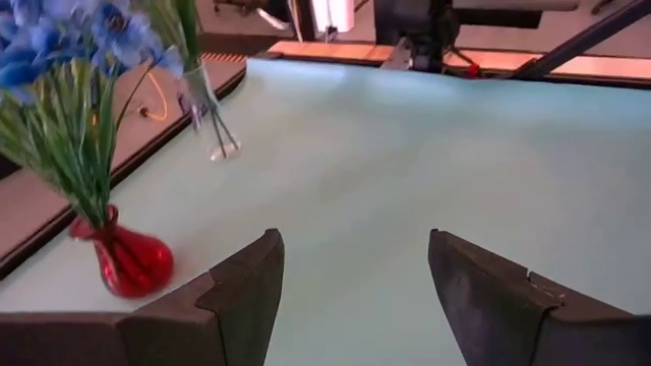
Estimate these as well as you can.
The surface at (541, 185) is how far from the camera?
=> 38.5 centimetres, roughly.
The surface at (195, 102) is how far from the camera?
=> 44.8 centimetres, roughly.
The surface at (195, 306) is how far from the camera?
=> 5.9 centimetres, roughly.
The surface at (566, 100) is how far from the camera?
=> 49.6 centimetres, roughly.
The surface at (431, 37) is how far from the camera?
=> 52.5 centimetres, roughly.
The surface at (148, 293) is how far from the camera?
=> 34.4 centimetres, roughly.
